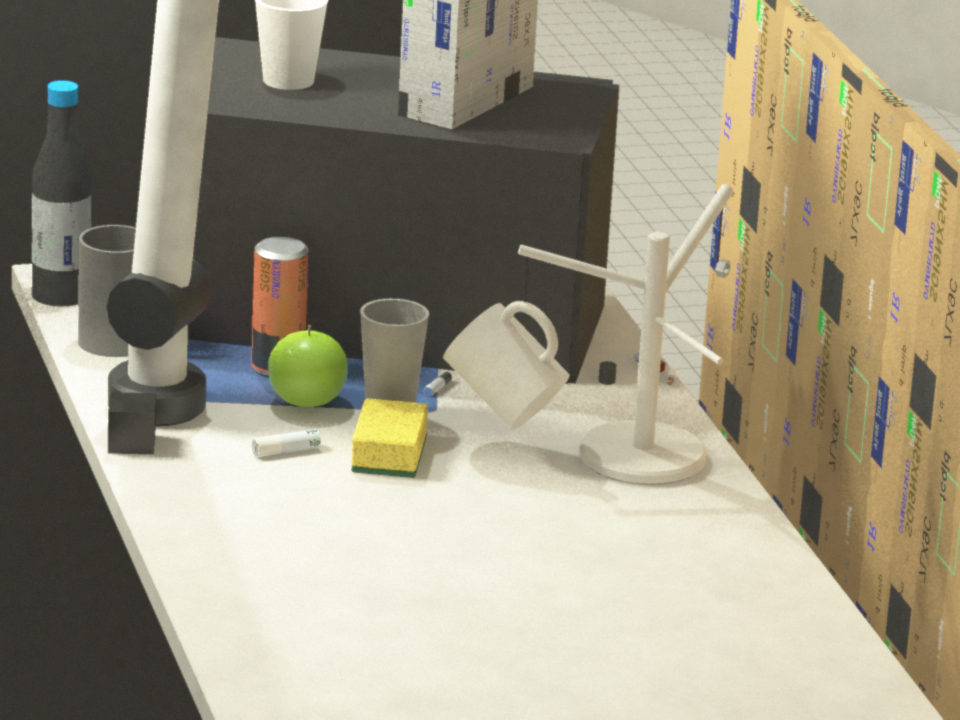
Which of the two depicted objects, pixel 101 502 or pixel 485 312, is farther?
pixel 101 502

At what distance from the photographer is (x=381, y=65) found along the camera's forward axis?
4136mm

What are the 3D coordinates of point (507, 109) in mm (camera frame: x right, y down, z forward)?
(28, -252, 4037)

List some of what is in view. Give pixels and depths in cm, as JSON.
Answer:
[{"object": "bottle", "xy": [59, 202], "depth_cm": 409.8}, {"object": "cap", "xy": [607, 372], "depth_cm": 403.0}]

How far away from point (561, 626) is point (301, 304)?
1.884ft

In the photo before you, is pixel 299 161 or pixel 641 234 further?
pixel 641 234

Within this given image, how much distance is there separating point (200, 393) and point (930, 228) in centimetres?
72.3

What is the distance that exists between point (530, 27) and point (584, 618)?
750mm

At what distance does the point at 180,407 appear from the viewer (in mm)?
3887

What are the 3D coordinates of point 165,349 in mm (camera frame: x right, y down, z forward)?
(-303, -10, 3877)

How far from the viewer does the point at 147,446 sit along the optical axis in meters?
3.83

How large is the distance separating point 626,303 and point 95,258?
2.56 meters

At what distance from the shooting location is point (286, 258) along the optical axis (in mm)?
3953

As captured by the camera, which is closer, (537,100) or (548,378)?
(548,378)

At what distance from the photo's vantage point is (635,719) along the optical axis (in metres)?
3.41

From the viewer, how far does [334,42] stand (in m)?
4.61

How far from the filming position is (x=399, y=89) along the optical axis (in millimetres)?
3993

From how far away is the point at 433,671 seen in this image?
11.377 feet
